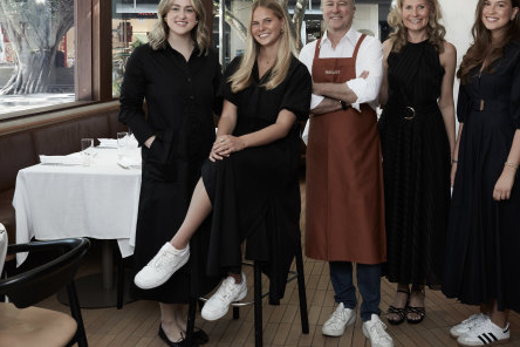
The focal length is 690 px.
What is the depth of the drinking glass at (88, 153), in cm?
397.7
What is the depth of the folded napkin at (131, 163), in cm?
379.1
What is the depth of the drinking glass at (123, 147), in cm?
432.6
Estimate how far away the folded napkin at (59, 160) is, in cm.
390.0
